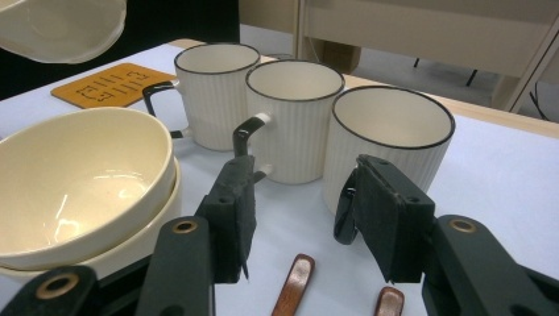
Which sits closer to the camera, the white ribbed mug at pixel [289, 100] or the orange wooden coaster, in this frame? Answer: the white ribbed mug
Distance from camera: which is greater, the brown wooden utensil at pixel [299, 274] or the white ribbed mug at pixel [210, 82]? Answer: the white ribbed mug
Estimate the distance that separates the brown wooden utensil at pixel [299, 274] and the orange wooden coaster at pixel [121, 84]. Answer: approx. 16.4 in
